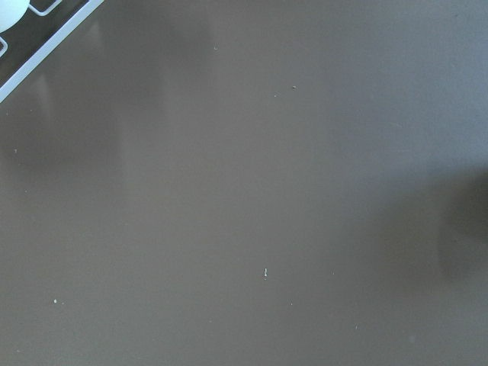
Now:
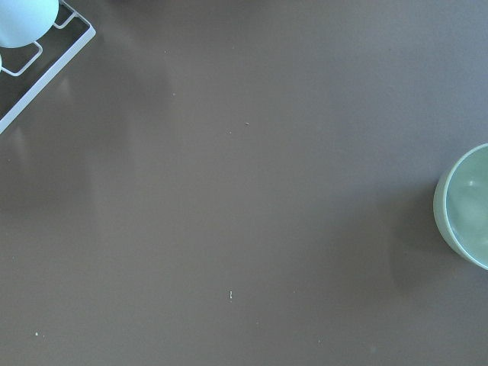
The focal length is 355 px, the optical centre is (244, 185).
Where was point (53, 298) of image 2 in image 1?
[75, 263]
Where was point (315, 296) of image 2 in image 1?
[355, 279]
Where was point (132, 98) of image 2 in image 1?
[168, 51]
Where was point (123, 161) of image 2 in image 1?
[155, 120]
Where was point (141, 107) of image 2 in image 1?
[178, 62]
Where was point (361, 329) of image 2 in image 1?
[401, 317]
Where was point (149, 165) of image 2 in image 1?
[184, 127]
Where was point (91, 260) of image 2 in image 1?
[117, 225]
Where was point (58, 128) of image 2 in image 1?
[86, 78]
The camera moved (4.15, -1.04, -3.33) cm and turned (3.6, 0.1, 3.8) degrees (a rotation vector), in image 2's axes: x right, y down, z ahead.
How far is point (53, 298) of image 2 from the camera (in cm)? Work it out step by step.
Match in image 1: (75, 263)
Lens distortion: small
Without the rotation = (75, 263) rotated by (-3.6, -0.1, -3.8) degrees = (78, 298)
Shift in x = 78 - 53 = 25 px
Pixels from centre = 78 - 244 = -166 px
Depth = (focal length · move right - pixels from centre · move ahead) / shift = (355 · 4.15 - (-166) · (-3.33)) / 25 = (1473.25 - 552.78) / 25 = 920.47 / 25 = 36.8 cm
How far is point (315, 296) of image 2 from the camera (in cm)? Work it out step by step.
Match in image 1: (355, 279)
Lens distortion: small
Without the rotation = (355, 279) rotated by (-3.6, -0.1, -3.8) degrees = (363, 295)
Shift in x = 363 - 315 = 48 px
Pixels from centre = 363 - 244 = 119 px
Depth = (focal length · move right - pixels from centre · move ahead) / shift = (355 · 4.15 - 119 · (-3.33)) / 48 = (1473.25 - (-396.27)) / 48 = 1869.52 / 48 = 38.9 cm
